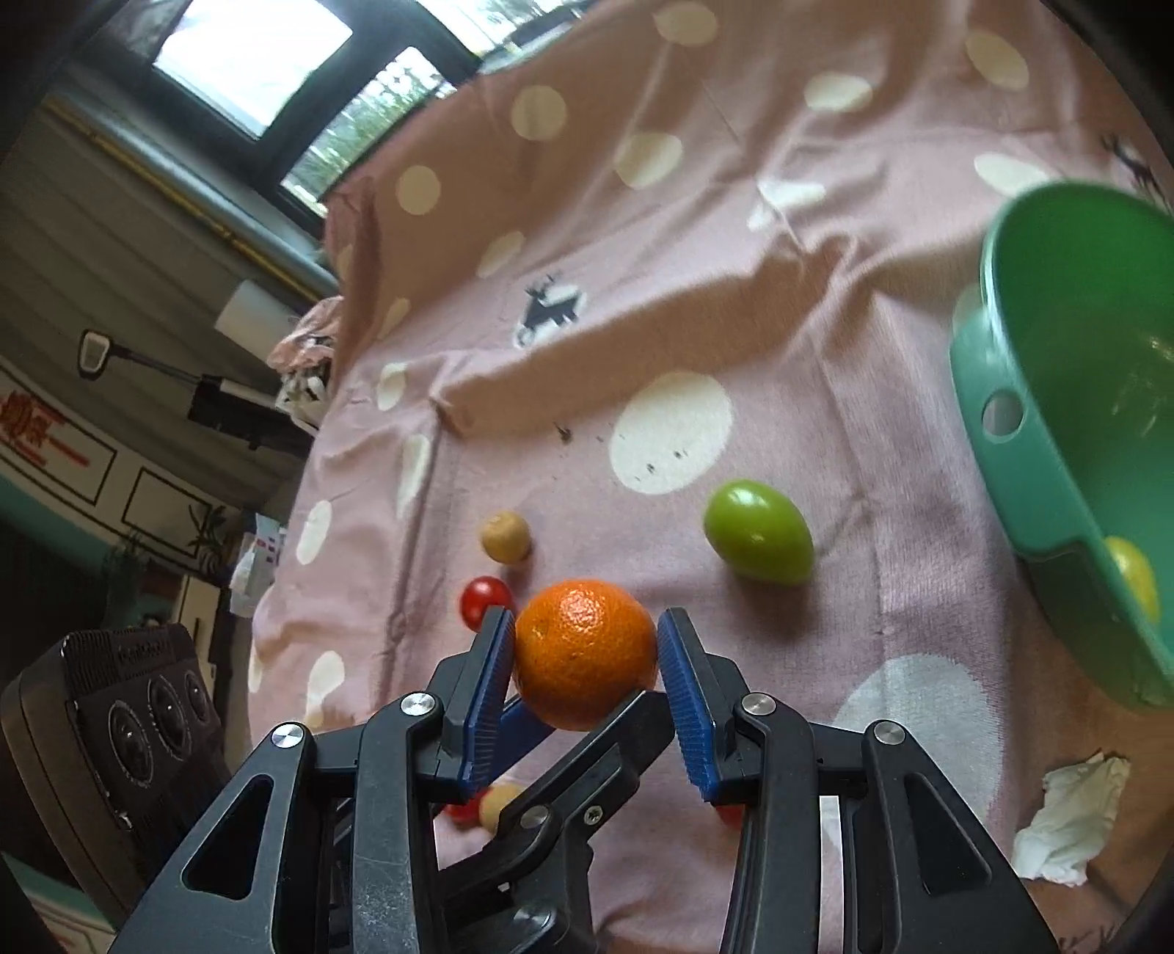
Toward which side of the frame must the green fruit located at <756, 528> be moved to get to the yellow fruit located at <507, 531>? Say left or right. Left.
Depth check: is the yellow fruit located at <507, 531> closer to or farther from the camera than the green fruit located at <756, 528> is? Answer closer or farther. Farther.
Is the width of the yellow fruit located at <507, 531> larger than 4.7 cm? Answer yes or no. No.
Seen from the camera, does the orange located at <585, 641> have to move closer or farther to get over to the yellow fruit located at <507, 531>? Farther.
